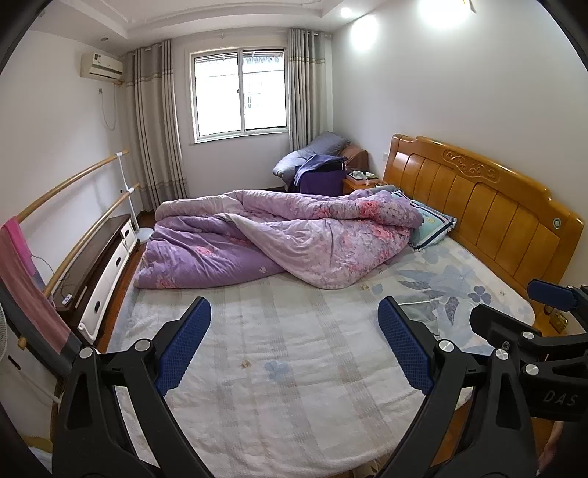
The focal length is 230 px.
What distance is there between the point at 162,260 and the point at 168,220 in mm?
399

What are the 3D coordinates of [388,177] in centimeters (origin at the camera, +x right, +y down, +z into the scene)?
(88.8, -55.4, 195.8)

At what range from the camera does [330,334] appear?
80.3cm

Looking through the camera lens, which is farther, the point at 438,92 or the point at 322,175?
the point at 322,175

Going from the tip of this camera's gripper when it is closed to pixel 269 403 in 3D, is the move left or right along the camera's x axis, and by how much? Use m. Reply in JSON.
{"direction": "left", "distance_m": 0.078}

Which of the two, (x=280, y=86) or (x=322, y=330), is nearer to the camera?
(x=322, y=330)

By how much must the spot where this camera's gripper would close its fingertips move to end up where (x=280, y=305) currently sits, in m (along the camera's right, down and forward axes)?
(-0.060, 0.263, 0.812)

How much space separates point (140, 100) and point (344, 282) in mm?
3263

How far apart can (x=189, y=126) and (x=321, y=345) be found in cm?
311.8

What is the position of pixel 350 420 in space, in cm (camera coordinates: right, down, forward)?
(17.0, 56.3, 50.2)

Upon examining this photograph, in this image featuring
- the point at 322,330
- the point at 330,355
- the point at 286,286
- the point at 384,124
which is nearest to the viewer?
the point at 330,355

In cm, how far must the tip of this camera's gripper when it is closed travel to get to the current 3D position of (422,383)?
8.7

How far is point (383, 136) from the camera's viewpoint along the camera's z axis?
2.111m

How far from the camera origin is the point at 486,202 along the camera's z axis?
1007 millimetres

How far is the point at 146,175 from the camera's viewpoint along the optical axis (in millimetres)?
2670

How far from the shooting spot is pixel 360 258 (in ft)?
3.481

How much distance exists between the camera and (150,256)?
1057mm

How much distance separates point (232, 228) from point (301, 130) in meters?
2.382

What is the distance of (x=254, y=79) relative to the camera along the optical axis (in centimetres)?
265.1

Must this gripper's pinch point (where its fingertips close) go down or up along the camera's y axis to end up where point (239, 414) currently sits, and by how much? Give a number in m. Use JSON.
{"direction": "down", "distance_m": 0.522}

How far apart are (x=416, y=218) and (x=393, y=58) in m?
1.694

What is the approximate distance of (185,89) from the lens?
2.353 meters

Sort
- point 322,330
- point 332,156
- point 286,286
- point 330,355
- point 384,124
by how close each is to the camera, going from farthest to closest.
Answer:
1. point 332,156
2. point 384,124
3. point 286,286
4. point 322,330
5. point 330,355

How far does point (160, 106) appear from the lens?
2.281 m

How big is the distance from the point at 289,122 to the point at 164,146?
6.002 feet

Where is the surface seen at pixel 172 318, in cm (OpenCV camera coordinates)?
(-53.3, 35.9, 83.4)

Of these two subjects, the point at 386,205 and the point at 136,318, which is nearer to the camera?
the point at 136,318
